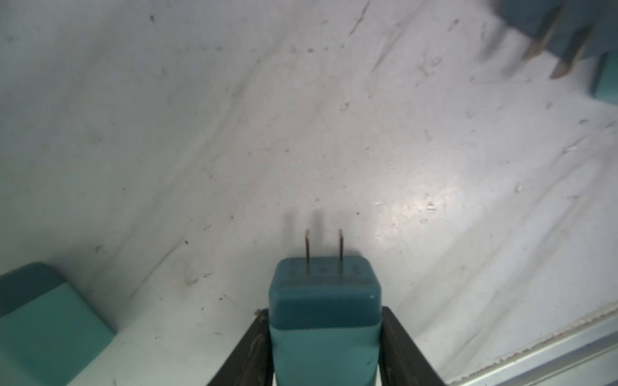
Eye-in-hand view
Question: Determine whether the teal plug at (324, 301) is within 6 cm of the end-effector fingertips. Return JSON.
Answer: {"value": true}

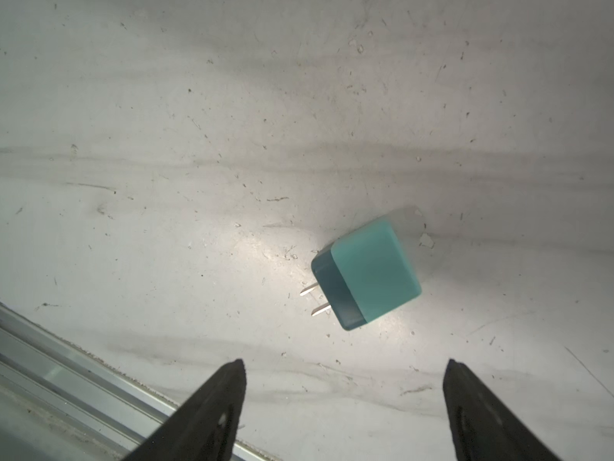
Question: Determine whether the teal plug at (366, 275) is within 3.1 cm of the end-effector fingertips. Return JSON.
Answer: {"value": false}

